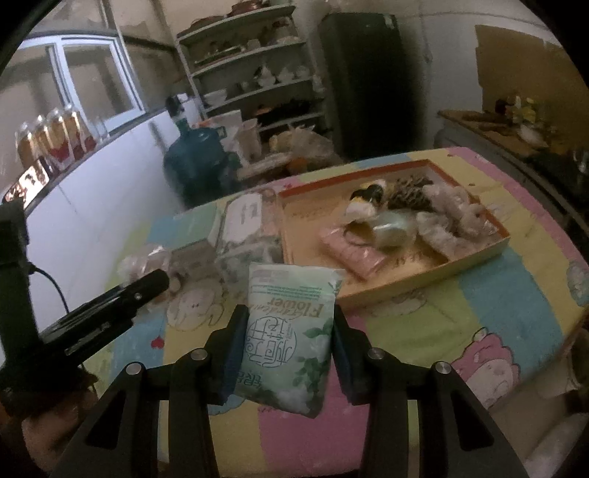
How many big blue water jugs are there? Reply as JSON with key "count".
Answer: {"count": 1}
How far is the point at (178, 162) from where the picture was taken? Answer in meters.
Answer: 0.869
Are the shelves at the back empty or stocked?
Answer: The shelves are stocked with dishes and other items.
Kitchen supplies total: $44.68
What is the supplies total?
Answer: $44.68
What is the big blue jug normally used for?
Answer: It is normally used for storing and dispensing drinking water.
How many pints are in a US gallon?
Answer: 8 pints
Tell me how far into the scene the green tissue pack seen at (291, 339) sits, measured from the camera. Answer in meters.
Answer: 0.096
